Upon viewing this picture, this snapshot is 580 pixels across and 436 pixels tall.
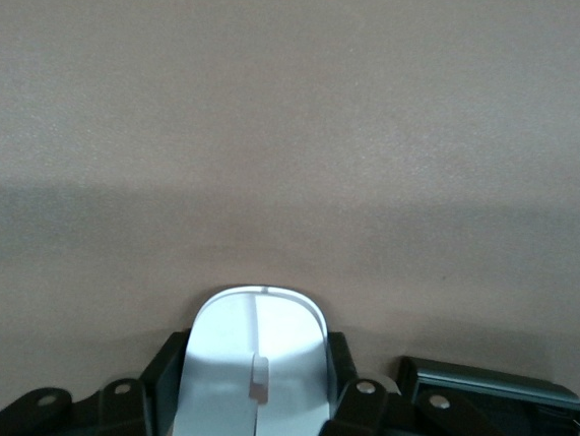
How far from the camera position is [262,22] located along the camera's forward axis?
0.15 m

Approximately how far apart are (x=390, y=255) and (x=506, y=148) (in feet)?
0.20

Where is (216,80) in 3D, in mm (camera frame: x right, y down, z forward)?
(-27, -51, 146)

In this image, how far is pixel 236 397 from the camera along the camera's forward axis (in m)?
0.13

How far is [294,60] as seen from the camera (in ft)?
0.48

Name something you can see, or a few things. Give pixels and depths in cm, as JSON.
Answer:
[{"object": "white mouse", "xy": [250, 379], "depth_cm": 13.2}]

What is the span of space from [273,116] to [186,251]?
6.1cm

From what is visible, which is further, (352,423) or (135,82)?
(135,82)

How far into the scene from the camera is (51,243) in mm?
145

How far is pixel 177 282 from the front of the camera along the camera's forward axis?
0.491 ft

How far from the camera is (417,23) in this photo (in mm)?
150

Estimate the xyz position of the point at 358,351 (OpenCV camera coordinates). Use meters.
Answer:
(0.027, 0.053, 0.158)

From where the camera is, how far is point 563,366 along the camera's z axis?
6.52 inches

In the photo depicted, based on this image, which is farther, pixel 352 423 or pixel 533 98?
pixel 533 98

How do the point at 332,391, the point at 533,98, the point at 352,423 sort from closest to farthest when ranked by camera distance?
the point at 352,423, the point at 332,391, the point at 533,98

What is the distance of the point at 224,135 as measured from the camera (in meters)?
0.15

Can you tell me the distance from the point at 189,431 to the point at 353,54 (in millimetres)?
147

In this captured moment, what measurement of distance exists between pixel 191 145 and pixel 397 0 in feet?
0.31
